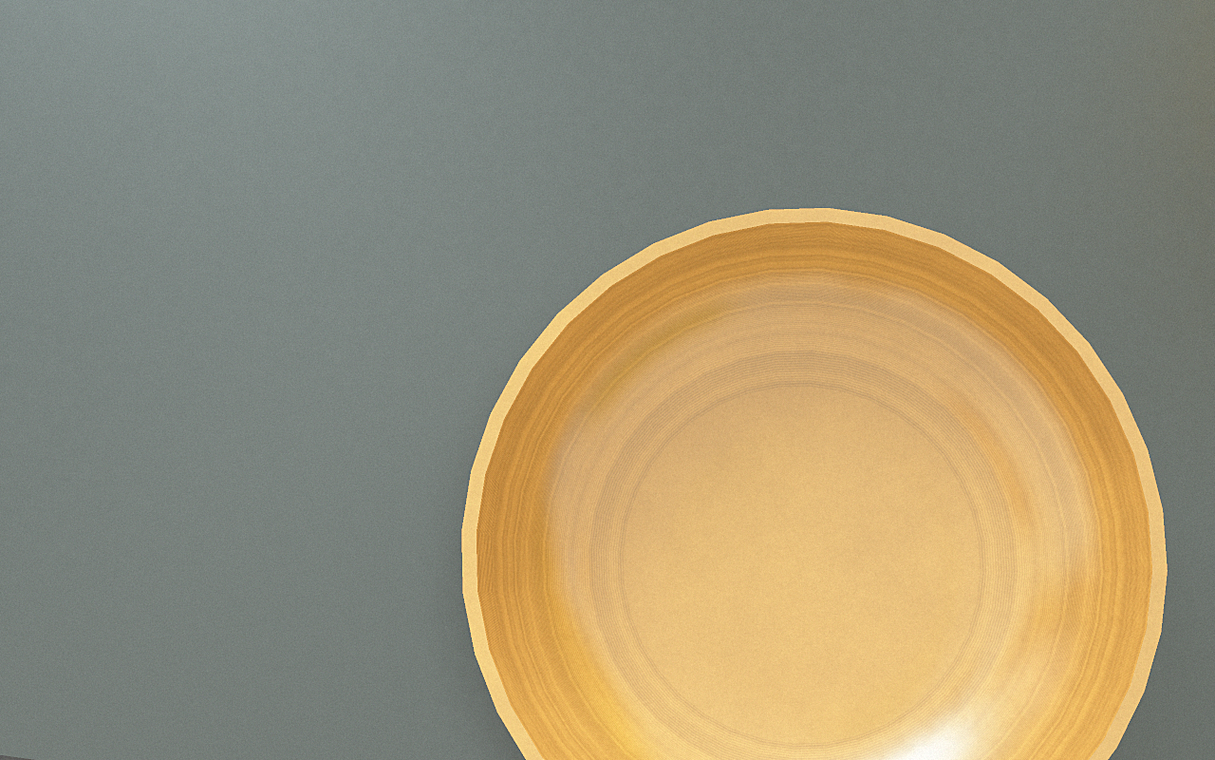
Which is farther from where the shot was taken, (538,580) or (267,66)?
(267,66)

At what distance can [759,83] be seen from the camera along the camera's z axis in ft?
1.590

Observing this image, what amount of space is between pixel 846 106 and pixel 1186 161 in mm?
78

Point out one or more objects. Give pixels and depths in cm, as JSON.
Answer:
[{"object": "bowl", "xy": [813, 510], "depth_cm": 46.4}]

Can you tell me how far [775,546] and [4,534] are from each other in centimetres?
16.9

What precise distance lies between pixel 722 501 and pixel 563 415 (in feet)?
0.134

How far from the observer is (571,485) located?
0.458m

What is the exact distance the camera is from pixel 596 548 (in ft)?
1.511

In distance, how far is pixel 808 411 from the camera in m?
0.468

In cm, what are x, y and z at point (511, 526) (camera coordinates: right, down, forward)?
(-2.0, 3.1, 44.7)

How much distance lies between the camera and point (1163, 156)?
1.580 ft

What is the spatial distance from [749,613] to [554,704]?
0.049 m

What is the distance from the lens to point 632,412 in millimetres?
463

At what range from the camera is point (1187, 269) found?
0.477 m

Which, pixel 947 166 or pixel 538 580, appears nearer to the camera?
pixel 538 580

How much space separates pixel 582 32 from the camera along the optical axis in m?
0.487

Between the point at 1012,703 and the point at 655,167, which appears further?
the point at 655,167

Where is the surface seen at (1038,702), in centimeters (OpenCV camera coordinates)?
(9.0, 6.7, 44.6)
